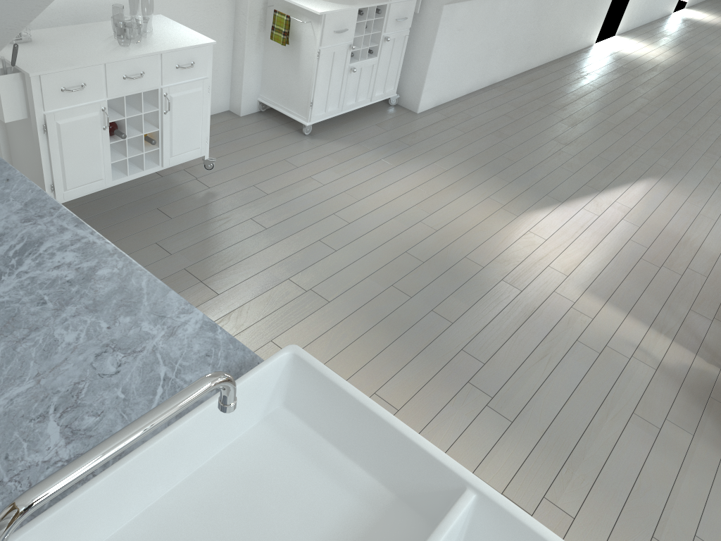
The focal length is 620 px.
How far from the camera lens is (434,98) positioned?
548cm

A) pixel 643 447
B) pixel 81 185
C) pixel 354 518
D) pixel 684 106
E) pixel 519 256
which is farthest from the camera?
pixel 684 106

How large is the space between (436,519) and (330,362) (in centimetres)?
157

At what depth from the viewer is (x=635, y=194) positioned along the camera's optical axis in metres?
4.82

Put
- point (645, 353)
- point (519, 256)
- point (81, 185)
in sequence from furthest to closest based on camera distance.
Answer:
point (519, 256) → point (645, 353) → point (81, 185)

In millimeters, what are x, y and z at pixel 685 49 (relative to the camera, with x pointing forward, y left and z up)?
(9098, -4737, 2945)

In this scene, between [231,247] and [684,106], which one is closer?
[231,247]

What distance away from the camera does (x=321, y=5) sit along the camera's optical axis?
4200 mm

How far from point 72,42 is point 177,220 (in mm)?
1032

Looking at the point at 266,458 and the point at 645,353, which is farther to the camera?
the point at 645,353

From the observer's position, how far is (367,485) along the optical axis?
1335 mm

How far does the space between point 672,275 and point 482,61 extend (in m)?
2.87

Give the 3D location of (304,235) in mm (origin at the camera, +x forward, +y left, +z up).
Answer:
(3588, 322, 93)

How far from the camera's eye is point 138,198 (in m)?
3.60

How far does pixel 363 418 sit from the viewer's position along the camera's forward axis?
1.34m

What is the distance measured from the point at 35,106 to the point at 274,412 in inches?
78.9

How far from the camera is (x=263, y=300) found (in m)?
3.08

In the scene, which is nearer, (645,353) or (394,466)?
(394,466)

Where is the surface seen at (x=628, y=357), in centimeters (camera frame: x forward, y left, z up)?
(321, -138, -54)

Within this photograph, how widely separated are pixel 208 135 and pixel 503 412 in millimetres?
2215

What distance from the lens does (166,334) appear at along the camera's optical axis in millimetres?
1469

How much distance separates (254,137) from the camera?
4465mm

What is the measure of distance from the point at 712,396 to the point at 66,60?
135 inches
